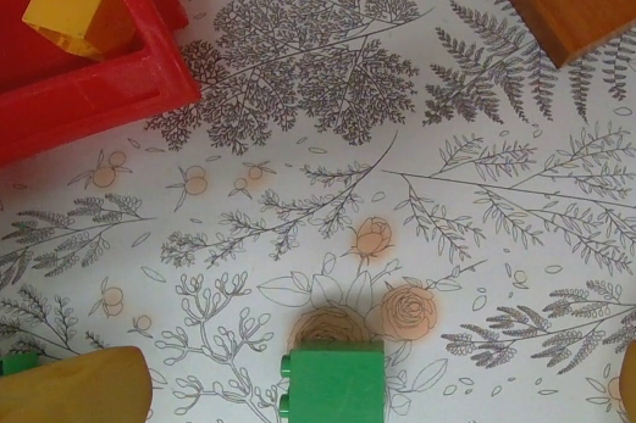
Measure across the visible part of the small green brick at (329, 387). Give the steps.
Physical size ~ 3.8 cm
Edges: (289, 387), (385, 387)
Size in the image = 385 - 289 = 96 px
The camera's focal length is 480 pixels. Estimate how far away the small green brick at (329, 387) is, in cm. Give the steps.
Distance = focal length * physical size / size in the image = 480 * 3.8 / 96 = 19.0 cm
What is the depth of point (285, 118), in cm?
24.6
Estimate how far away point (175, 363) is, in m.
0.224
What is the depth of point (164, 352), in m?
0.225
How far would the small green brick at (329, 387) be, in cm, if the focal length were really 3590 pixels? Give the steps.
Distance = focal length * physical size / size in the image = 3590 * 3.8 / 96 = 142.1 cm
